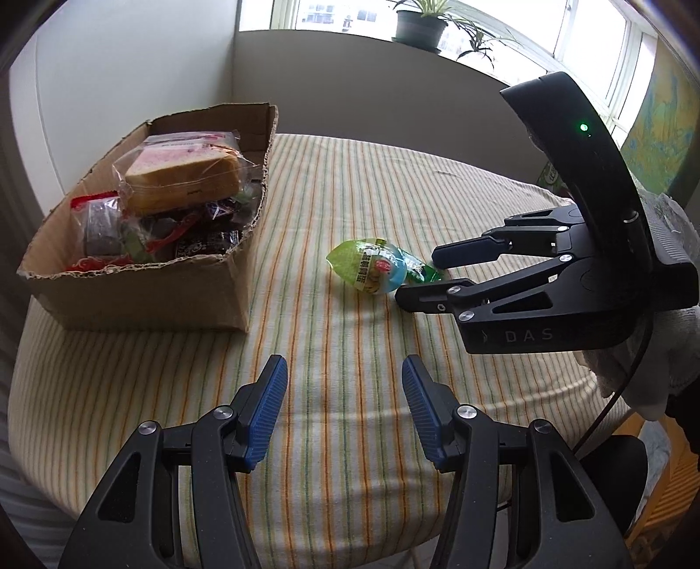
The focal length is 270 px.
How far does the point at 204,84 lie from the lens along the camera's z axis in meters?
0.389

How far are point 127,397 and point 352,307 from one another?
146 mm

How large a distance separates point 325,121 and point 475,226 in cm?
60.8

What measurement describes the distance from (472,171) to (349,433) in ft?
1.315

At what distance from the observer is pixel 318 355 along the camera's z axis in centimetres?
14.2

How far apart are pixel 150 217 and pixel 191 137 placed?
0.241 ft

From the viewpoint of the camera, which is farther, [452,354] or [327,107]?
[327,107]

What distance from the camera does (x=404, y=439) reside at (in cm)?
11.9

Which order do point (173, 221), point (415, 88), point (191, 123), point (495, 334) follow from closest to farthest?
1. point (495, 334)
2. point (173, 221)
3. point (191, 123)
4. point (415, 88)

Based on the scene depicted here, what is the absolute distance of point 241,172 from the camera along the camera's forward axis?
0.494 ft

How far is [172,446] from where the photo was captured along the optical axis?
61 millimetres

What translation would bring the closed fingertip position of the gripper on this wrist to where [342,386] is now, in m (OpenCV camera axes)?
(-0.001, 0.015, 0.002)

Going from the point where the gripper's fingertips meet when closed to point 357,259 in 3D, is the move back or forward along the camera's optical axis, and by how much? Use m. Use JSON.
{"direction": "forward", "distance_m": 0.038}

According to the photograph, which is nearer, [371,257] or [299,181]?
[371,257]

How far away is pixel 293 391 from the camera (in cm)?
12.6

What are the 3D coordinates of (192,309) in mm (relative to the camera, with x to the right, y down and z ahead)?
(-73, 9, 113)

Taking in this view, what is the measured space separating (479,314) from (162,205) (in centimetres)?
18.5

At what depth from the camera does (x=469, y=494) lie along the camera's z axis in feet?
0.143

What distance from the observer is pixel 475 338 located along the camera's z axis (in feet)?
0.347

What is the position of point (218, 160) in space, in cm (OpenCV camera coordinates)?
(-7.7, -7.9, 13.8)

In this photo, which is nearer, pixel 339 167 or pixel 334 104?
pixel 339 167

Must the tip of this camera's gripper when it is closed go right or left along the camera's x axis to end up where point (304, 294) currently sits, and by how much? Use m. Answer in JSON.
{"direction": "left", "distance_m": 0.025}

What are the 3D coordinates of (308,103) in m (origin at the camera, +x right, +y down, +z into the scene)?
(-0.102, -0.517, 0.609)

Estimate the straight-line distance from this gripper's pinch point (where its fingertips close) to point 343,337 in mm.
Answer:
22

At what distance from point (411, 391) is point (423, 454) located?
0.150 feet

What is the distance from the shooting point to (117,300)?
3.72 inches

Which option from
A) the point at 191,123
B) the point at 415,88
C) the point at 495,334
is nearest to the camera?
the point at 495,334
